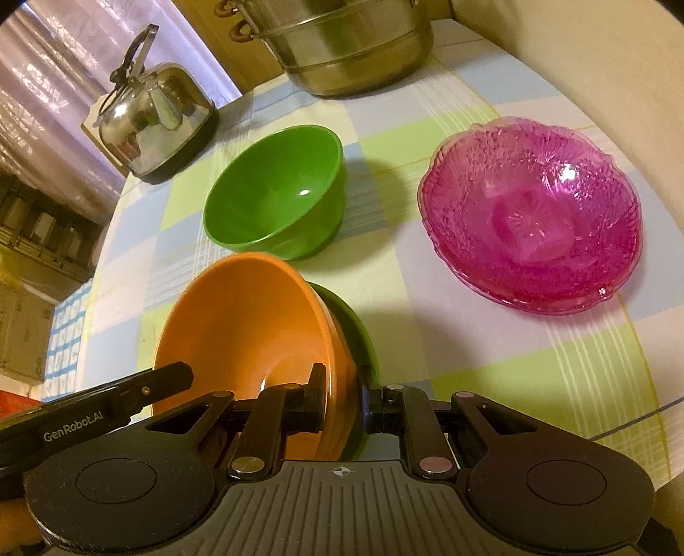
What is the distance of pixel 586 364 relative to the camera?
0.587 ft

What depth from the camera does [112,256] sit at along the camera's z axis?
0.51m

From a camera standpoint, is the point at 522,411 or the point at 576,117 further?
the point at 576,117

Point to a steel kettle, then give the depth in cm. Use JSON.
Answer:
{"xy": [150, 120], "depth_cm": 43.1}

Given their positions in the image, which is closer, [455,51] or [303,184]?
[303,184]

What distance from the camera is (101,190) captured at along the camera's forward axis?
1.56 meters

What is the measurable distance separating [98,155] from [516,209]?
2019mm

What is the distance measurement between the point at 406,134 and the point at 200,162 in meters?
0.38

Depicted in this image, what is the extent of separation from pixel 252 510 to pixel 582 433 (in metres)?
0.23

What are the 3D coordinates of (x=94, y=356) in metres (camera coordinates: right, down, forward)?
(-0.408, 0.104, 0.408)

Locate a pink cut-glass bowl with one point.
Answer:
(530, 214)

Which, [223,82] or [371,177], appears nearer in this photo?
[371,177]

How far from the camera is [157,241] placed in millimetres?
457

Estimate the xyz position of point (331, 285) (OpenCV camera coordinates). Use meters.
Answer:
(-0.008, -0.007, 0.293)

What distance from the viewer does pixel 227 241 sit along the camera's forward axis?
27.7 cm

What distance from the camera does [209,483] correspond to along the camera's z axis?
48 mm

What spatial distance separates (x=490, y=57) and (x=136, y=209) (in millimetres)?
718

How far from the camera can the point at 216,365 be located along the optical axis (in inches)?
7.57

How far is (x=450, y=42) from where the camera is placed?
413mm

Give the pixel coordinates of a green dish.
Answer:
(355,325)
